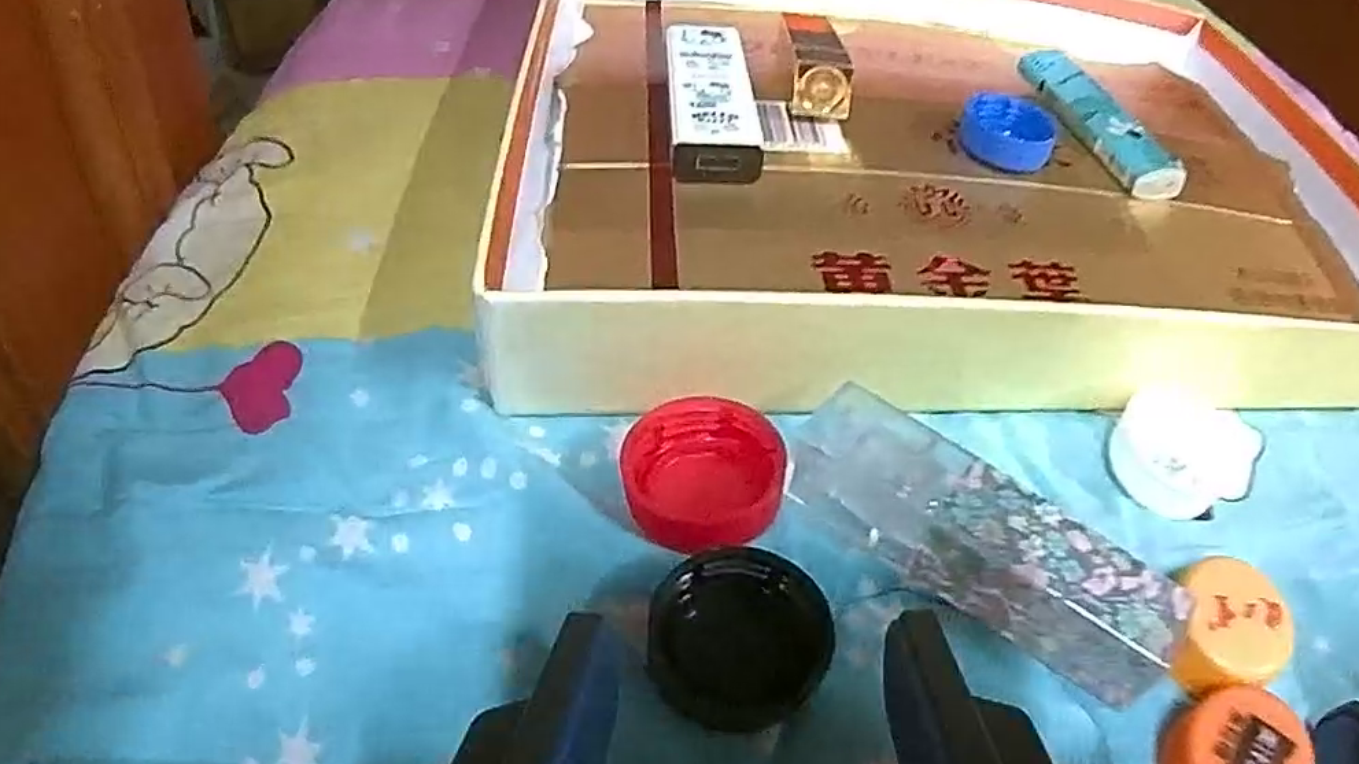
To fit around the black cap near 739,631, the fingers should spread 3 cm.
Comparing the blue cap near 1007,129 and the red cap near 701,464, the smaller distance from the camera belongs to the red cap.
